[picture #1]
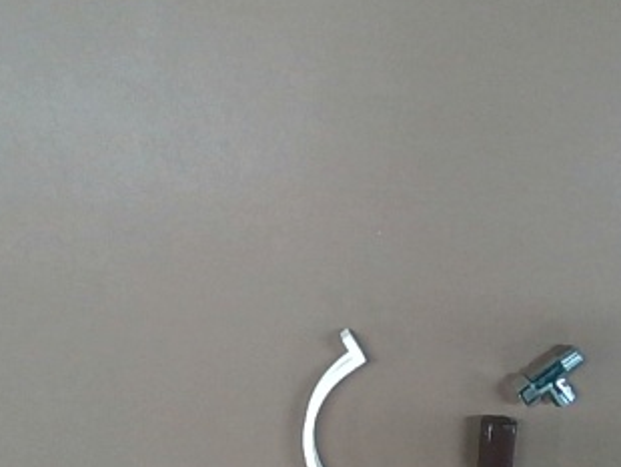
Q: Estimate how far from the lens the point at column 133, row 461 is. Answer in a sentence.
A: The point at column 133, row 461 sits about 0.649 m away.
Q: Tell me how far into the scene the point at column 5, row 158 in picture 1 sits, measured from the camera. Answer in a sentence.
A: It's 0.645 m away.
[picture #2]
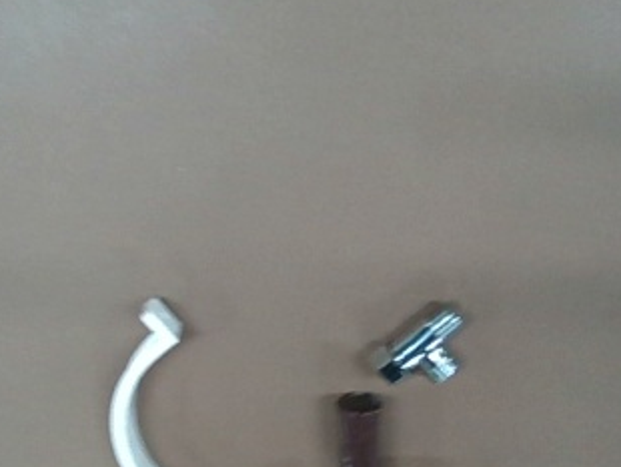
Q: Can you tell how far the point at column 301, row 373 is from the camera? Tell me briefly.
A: 0.496 m or so.
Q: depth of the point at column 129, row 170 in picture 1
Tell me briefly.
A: Looks like 0.640 m.
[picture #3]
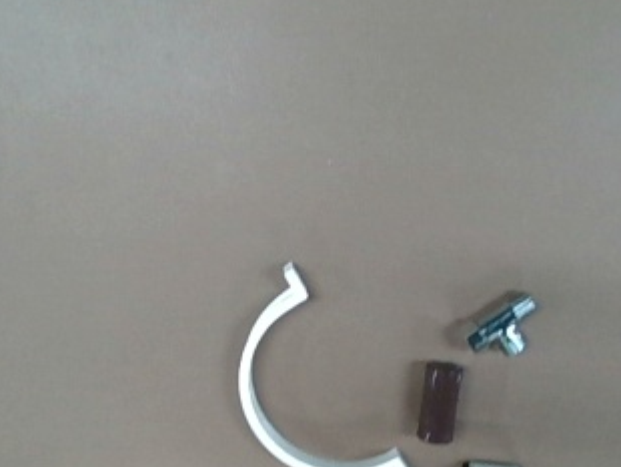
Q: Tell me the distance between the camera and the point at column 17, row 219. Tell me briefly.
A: 0.609 m.
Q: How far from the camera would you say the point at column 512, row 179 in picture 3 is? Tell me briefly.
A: Roughly 0.595 m from the viewpoint.
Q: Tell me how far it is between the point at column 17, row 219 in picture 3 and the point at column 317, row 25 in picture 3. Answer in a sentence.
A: The distance is about 0.272 m.
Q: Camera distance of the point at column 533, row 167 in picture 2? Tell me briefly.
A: Approximately 0.457 m.
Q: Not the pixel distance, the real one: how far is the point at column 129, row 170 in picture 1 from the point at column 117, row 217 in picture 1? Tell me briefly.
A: Roughly 0.039 m in a straight line.
